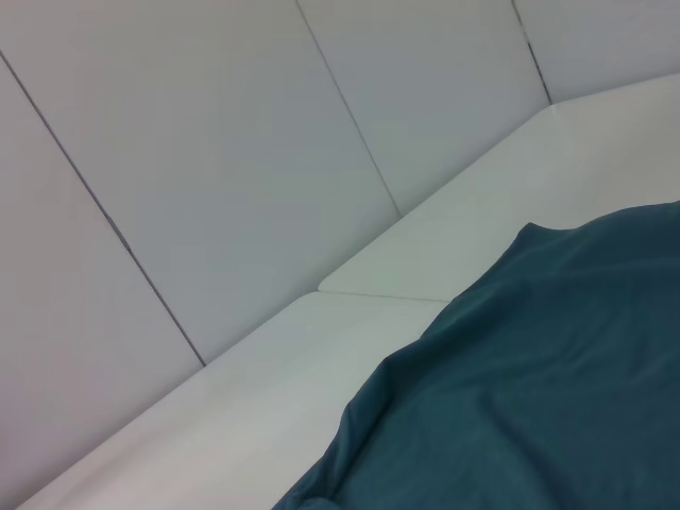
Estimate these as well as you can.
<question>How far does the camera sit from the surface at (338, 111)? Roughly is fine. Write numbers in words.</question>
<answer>Nine hundred fifty-two millimetres.</answer>
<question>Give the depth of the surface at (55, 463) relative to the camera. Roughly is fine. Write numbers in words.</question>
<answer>Seven hundred sixty-one millimetres.</answer>
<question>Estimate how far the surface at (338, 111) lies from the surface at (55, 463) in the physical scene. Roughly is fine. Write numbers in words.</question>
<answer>Five hundred ninety-six millimetres.</answer>
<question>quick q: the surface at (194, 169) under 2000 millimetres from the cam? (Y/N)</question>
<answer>Y.</answer>
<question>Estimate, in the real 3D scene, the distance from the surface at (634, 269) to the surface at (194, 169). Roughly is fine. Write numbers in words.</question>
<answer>Five hundred forty-eight millimetres.</answer>
